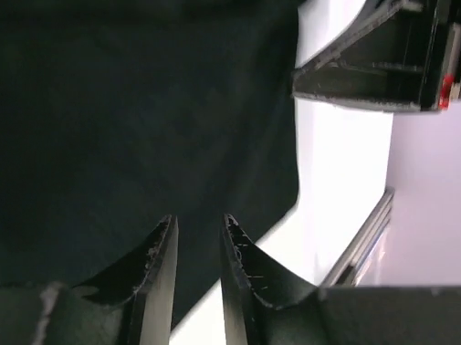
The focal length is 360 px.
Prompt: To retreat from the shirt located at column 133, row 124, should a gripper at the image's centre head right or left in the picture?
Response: right

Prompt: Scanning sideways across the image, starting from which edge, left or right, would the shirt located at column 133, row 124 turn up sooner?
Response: left

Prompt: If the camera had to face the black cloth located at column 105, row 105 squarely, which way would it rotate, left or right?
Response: left

